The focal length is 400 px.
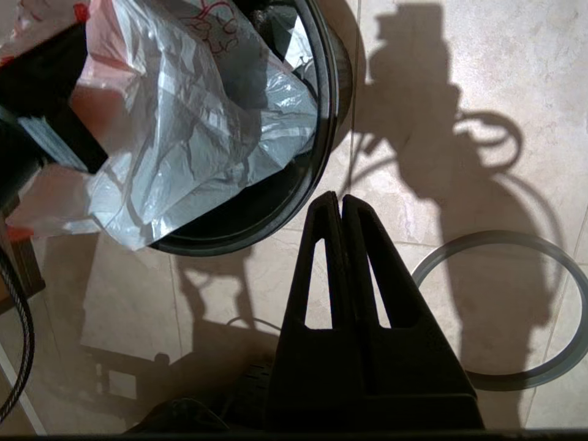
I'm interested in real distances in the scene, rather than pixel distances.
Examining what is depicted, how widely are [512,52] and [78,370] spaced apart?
1000 millimetres

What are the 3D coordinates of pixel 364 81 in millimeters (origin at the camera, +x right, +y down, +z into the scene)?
(90, -178, 499)

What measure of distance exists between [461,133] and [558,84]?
0.117m

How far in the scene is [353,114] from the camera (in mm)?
518

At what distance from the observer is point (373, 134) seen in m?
0.520

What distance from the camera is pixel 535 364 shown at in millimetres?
569

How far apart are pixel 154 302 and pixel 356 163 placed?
1.529 feet

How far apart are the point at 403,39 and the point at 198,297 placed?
1.732ft

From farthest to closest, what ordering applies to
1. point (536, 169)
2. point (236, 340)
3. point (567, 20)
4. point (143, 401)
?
point (143, 401)
point (236, 340)
point (536, 169)
point (567, 20)

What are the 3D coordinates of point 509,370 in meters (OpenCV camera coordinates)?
(0.332, 0.232, 0.584)

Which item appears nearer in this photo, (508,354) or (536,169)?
(536,169)

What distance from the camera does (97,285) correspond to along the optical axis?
2.532 feet

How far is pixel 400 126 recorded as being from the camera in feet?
1.661

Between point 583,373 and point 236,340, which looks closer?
point 583,373

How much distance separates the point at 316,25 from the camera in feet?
0.845

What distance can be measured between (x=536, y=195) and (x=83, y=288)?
0.804m

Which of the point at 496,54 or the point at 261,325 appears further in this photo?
the point at 261,325

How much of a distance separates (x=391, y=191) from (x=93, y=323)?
66.0cm

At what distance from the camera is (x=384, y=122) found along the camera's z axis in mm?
510

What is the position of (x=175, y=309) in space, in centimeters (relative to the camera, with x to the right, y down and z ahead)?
(-22.0, 16.5, 73.5)

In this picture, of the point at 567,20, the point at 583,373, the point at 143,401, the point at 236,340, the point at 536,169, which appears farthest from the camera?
the point at 143,401

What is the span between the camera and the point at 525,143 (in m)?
0.470

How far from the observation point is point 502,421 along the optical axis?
61.8 cm
